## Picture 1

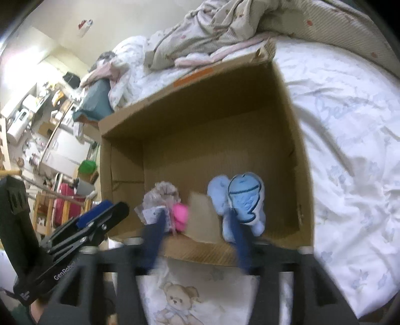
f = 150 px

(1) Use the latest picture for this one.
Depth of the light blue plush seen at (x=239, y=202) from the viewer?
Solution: The depth of the light blue plush seen at (x=239, y=202) is 16.0 centimeters.
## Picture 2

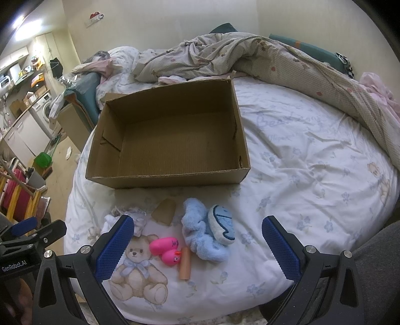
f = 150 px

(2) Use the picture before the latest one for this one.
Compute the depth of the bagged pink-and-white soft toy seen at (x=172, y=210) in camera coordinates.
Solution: The picture puts the bagged pink-and-white soft toy seen at (x=172, y=210) at a depth of 21.6 centimeters.
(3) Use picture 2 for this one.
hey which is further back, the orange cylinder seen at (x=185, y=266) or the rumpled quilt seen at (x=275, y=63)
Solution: Between the orange cylinder seen at (x=185, y=266) and the rumpled quilt seen at (x=275, y=63), the one lying at greater depth is the rumpled quilt.
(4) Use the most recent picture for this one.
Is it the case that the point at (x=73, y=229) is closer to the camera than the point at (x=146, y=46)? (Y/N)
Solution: Y
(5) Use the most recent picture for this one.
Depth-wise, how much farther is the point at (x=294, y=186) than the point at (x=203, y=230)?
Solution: Measured from the camera, the point at (x=294, y=186) sits behind the point at (x=203, y=230) by 4.7 centimeters.
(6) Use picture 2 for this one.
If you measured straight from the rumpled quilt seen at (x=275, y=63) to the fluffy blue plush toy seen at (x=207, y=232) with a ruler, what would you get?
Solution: A string stretched from the rumpled quilt seen at (x=275, y=63) to the fluffy blue plush toy seen at (x=207, y=232) would measure 69.3 centimeters.
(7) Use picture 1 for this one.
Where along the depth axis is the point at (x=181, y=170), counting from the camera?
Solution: Seen from the camera, the point at (x=181, y=170) lies at a depth of 26.7 centimeters.
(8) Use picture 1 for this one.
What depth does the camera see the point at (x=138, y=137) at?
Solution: The point at (x=138, y=137) is at a depth of 27.1 centimeters.
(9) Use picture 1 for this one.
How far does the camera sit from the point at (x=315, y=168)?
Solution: The camera is separated from the point at (x=315, y=168) by 18.1 centimeters.
